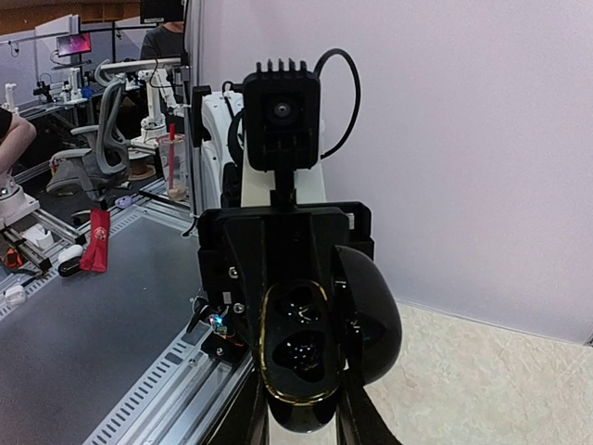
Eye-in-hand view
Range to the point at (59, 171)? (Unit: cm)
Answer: 159 cm.
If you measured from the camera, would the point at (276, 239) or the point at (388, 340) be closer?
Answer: The point at (388, 340).
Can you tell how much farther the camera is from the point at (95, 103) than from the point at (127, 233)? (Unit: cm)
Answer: 201 cm.
